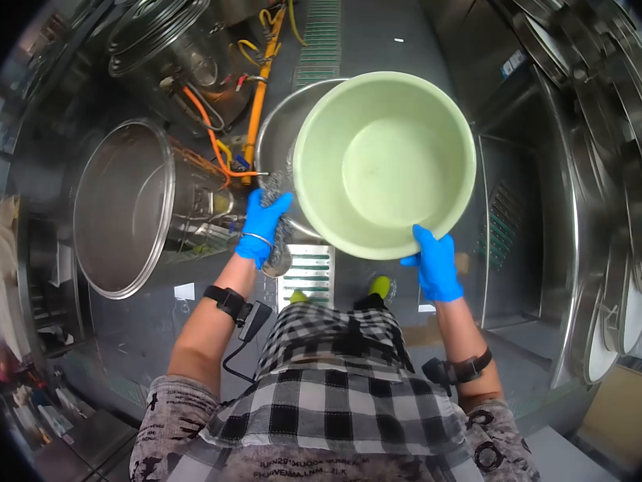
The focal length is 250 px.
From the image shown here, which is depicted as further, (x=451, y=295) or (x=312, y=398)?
(x=451, y=295)

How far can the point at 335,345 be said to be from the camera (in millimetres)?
410

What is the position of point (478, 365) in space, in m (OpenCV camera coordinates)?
(0.224, 0.181, 0.270)

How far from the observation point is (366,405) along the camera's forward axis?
0.193 metres

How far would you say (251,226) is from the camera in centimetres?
40.8

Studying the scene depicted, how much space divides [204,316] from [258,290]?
3.170ft

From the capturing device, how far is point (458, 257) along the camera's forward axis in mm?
1220

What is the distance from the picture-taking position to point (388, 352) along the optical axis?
42.5 cm

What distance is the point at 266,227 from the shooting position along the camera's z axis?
0.406m

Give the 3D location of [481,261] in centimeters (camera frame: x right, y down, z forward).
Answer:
(92.5, 11.7, 121.5)

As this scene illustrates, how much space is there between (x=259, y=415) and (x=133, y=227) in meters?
1.045

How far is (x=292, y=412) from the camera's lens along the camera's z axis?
17.5 cm

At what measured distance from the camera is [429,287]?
0.322 meters

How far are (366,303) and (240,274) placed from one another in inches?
33.56

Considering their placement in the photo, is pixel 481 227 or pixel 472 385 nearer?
pixel 472 385

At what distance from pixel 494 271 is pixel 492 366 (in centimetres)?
124.3

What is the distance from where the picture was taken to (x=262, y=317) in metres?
0.372

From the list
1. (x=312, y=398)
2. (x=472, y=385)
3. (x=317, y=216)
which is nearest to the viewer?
(x=312, y=398)

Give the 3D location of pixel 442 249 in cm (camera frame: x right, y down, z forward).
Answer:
(17.2, 1.2, 32.0)

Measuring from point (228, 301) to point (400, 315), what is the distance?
1069mm

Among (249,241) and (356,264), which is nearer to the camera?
(249,241)

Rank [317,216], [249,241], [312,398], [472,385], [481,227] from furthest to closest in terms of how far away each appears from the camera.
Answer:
[481,227] > [317,216] > [249,241] > [472,385] > [312,398]

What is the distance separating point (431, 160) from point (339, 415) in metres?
0.456
